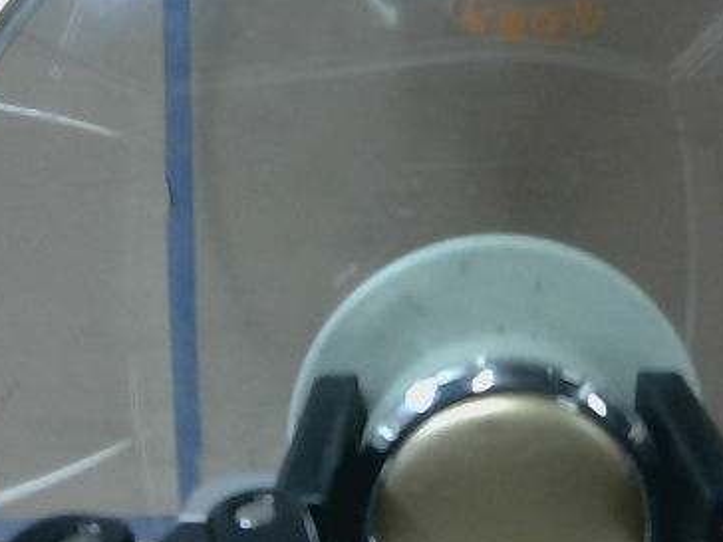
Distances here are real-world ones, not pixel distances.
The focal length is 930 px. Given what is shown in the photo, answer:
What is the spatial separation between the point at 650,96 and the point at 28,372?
25.3 centimetres

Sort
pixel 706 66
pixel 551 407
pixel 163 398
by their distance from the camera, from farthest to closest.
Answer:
pixel 163 398, pixel 706 66, pixel 551 407

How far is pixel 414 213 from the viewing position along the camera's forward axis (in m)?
0.35

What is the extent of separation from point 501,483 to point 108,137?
0.836 feet

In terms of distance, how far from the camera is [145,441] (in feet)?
1.23

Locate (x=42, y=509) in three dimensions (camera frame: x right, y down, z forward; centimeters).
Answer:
(-11.7, 8.7, 36.0)

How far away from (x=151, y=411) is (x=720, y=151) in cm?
24.3

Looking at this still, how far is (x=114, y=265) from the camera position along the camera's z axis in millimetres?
362

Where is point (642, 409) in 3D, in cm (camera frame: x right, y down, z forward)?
(4.4, 2.2, 14.6)

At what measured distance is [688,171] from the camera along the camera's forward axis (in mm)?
353

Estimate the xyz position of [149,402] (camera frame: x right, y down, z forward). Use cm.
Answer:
(-8.2, 5.1, 37.5)

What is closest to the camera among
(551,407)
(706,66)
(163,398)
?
(551,407)

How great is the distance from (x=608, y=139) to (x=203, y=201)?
15.8 centimetres

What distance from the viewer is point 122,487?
37.1 centimetres

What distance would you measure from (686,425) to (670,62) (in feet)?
0.79

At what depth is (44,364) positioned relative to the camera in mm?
356

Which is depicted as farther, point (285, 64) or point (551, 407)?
point (285, 64)

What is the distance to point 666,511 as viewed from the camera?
137 mm

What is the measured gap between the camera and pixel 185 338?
1.241 feet

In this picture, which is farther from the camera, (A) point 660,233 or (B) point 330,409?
(A) point 660,233

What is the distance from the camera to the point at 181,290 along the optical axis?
1.229 ft

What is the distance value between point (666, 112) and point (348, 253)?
0.13m

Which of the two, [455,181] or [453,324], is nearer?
[453,324]
